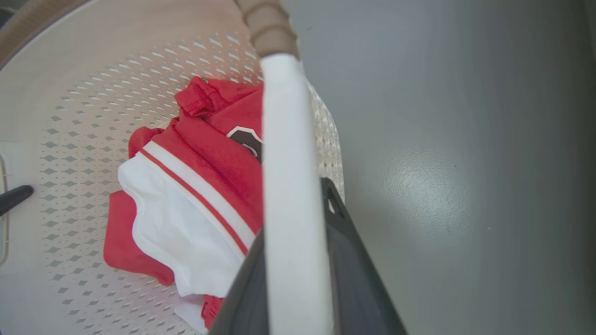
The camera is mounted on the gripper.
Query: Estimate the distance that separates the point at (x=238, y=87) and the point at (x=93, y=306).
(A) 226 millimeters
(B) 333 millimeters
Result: (A) 226 millimeters
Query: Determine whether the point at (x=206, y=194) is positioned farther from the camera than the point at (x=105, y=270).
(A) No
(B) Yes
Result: (A) No
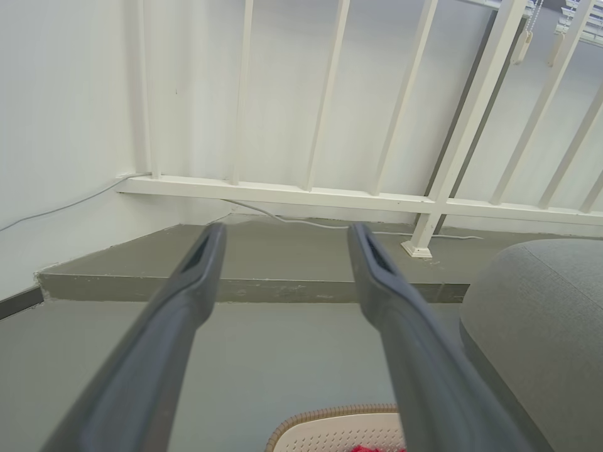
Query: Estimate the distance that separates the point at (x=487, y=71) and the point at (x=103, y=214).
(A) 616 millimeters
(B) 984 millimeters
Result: (B) 984 millimeters
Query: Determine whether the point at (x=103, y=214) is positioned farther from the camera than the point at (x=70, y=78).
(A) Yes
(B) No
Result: (A) Yes
